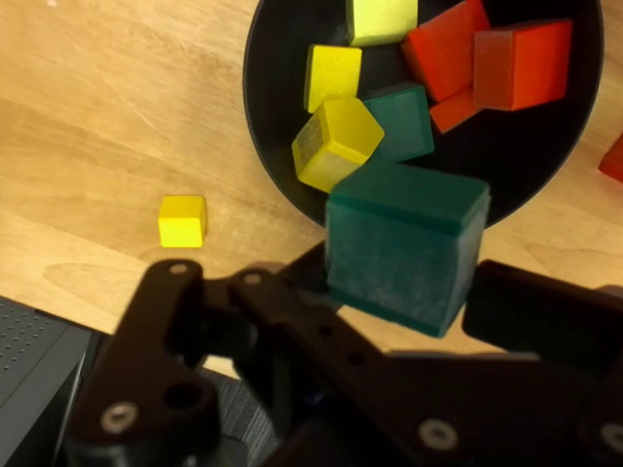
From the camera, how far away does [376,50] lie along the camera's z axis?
0.296 meters

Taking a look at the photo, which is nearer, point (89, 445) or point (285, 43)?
point (89, 445)

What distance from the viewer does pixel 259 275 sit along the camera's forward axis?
0.117 metres

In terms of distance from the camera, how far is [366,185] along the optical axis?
13.5 cm

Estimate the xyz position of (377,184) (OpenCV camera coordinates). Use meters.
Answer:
(0.019, -0.014, 0.136)

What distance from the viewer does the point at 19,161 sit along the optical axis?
0.312 meters

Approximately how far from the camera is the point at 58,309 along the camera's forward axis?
0.344 m

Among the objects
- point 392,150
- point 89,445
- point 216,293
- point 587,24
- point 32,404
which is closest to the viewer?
point 89,445

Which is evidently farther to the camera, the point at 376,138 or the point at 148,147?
the point at 148,147

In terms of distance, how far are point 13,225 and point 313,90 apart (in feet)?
0.752

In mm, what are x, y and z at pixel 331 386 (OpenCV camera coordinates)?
(3, 26, 81)

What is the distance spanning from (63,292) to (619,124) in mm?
397

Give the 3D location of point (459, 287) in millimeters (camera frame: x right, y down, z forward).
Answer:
(40, 15, 131)

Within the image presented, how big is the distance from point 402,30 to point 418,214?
0.613 ft

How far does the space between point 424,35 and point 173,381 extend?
0.790 feet

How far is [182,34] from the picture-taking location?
0.294 meters

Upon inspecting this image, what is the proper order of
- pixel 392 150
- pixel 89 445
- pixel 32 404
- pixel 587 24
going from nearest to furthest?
pixel 89 445, pixel 587 24, pixel 392 150, pixel 32 404

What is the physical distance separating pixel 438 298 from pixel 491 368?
0.035m

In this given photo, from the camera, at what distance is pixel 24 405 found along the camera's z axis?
732mm

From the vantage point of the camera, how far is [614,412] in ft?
0.244

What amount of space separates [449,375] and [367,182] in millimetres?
63

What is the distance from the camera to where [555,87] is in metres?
0.248
